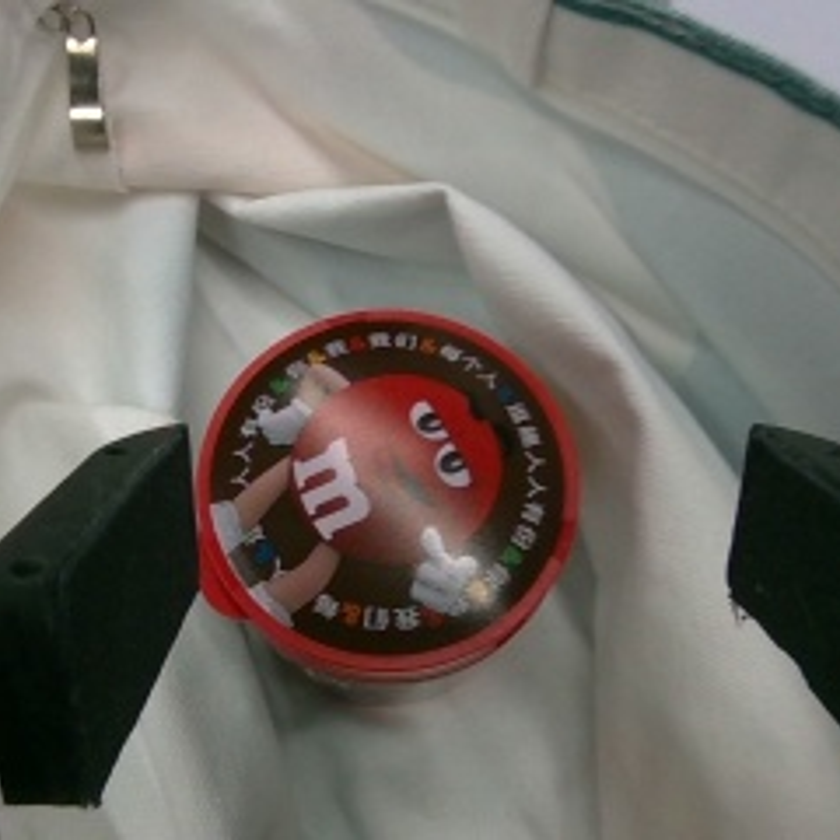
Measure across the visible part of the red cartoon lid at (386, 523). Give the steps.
Physical span ≈ 6.3 cm
Opposite edges: (386, 313), (386, 680)
Apparent span = 680 − 313 = 367 px
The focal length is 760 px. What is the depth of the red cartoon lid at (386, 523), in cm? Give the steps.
Depth = focal length × physical span / apparent span = 760 × 6.3 / 367 = 13.0 cm
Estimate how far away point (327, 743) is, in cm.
17.1
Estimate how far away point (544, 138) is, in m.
0.176
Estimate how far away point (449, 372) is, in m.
0.133
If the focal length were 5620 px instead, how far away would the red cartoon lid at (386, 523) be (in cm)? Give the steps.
Depth = focal length × physical span / apparent span = 5620 × 6.3 / 367 = 96.5 cm
